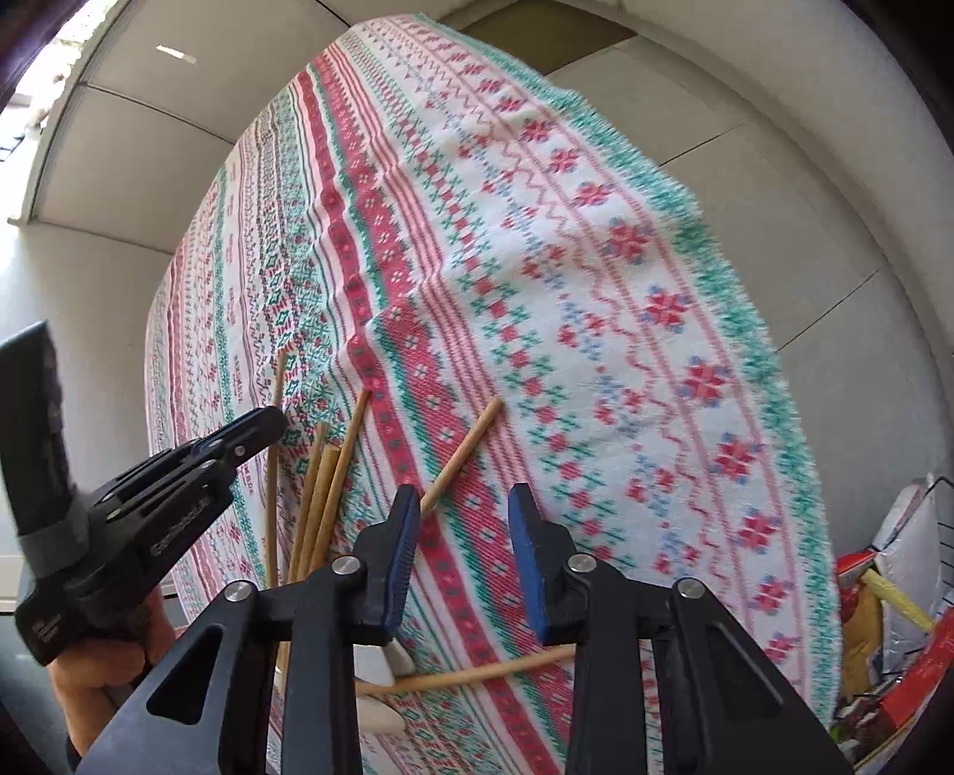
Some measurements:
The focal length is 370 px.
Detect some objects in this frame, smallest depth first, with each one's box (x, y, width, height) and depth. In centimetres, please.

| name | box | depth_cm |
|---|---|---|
| wooden stick | [420, 397, 84, 119] | 14.5 |
| wooden stick | [355, 644, 220, 52] | 14.7 |
| patterned tablecloth | [146, 17, 694, 758] | 16.5 |
| wooden stick | [293, 445, 48, 137] | 17.8 |
| wooden stick | [309, 390, 61, 183] | 18.0 |
| wooden stick | [286, 421, 43, 162] | 18.4 |

